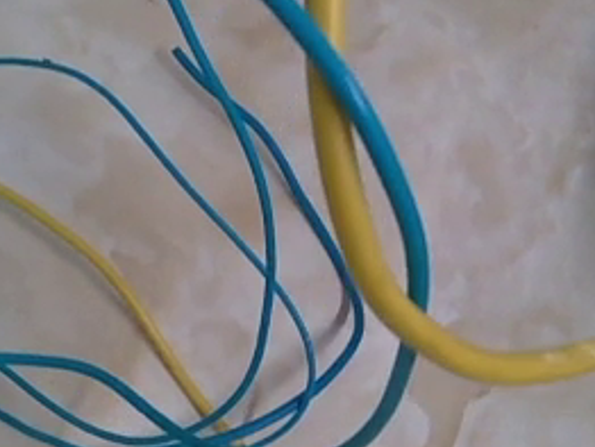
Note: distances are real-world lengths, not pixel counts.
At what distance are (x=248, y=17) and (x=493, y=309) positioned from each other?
4.97 inches

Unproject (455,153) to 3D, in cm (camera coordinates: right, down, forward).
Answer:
(5.5, -2.5, 31.9)

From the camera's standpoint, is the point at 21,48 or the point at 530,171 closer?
the point at 21,48

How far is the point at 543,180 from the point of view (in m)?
0.333

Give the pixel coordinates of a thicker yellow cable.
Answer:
(328, 28)

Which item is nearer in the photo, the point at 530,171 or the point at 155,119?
the point at 155,119

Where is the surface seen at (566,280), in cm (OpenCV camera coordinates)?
(9.3, 2.0, 31.6)

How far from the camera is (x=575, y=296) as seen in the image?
314 mm

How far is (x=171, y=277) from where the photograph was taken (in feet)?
0.803

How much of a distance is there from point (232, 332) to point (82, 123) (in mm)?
73

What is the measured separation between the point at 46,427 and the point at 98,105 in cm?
9.6

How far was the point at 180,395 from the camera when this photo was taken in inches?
9.09

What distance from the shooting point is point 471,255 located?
300mm

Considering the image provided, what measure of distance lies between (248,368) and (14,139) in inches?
3.53

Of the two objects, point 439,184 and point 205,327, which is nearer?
point 205,327

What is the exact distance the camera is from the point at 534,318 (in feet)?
0.988

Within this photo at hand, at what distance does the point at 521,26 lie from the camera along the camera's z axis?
369 millimetres

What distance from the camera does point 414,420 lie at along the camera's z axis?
10.27 inches
